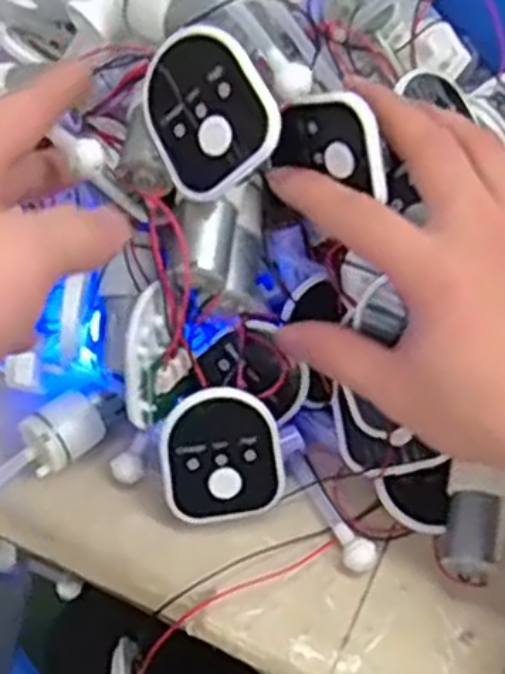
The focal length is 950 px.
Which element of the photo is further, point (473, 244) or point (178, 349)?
point (178, 349)

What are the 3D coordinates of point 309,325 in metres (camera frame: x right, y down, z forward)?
(0.023, -0.004, 0.395)

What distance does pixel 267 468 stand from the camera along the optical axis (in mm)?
393

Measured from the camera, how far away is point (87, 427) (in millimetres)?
401

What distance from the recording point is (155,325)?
380mm

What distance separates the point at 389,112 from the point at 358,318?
81mm

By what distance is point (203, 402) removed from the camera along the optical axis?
14.91 inches

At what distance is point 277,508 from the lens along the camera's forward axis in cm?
41.0

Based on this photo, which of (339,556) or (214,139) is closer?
(214,139)

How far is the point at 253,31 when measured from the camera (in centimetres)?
36.8

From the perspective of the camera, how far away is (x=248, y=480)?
393mm

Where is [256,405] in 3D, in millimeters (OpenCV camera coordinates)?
(1, 28, 383)

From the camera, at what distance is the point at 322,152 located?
1.244ft

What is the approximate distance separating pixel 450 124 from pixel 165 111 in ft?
0.359

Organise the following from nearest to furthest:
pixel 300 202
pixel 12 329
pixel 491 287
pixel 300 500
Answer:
1. pixel 12 329
2. pixel 491 287
3. pixel 300 202
4. pixel 300 500

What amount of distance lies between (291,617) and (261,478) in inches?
2.29

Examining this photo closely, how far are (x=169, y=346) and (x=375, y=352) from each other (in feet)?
0.267

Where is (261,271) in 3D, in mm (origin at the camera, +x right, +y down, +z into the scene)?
(4, -29, 429)

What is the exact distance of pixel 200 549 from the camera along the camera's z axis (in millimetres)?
396

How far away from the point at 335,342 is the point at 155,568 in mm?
119

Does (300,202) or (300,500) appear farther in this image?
(300,500)

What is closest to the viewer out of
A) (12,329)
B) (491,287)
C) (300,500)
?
(12,329)

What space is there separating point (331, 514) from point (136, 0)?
229 millimetres
